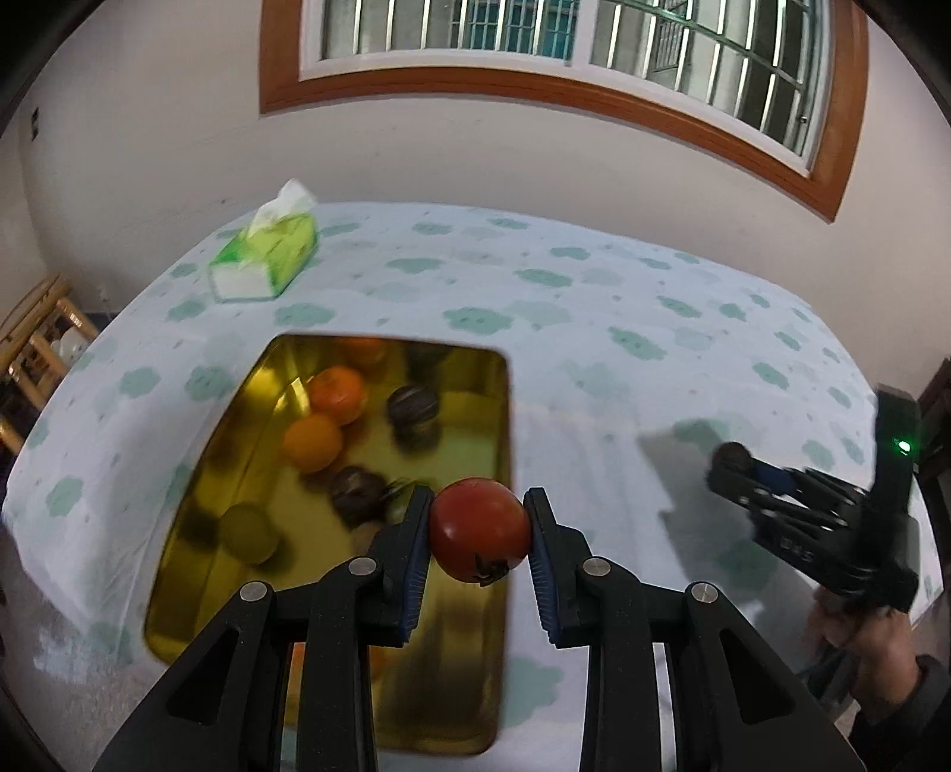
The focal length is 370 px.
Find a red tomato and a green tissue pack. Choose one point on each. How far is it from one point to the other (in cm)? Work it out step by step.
Red tomato: pixel (480, 532), depth ≈ 9.6 cm
Green tissue pack: pixel (268, 253), depth ≈ 33.3 cm
Gap in the image plane ≈ 30.7 cm
Depth gap = 33.3 - 9.6 = 23.7 cm
Straight-line distance = √(gap in the image plane² + depth gap²) = √(30.7² + 23.7²) = 38.8 cm
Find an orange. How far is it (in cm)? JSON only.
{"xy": [338, 392], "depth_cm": 23.2}
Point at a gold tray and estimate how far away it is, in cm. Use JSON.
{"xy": [437, 690], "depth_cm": 14.4}
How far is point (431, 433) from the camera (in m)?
0.25
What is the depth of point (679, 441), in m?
0.27
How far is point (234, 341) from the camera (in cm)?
30.6
